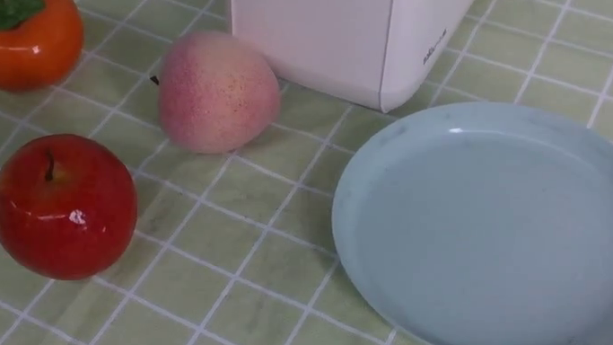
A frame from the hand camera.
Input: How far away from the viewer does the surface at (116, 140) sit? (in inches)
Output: approx. 21.4 inches
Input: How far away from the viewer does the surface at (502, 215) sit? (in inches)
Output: approx. 19.6 inches
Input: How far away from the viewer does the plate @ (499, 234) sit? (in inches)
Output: approx. 19.2 inches
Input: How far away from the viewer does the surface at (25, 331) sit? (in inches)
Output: approx. 17.7 inches
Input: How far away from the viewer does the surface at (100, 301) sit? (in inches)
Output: approx. 18.2 inches
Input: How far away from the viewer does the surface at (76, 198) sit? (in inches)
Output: approx. 16.8 inches
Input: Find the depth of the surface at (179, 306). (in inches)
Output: approx. 18.1 inches
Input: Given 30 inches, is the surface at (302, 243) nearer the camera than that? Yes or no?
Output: yes
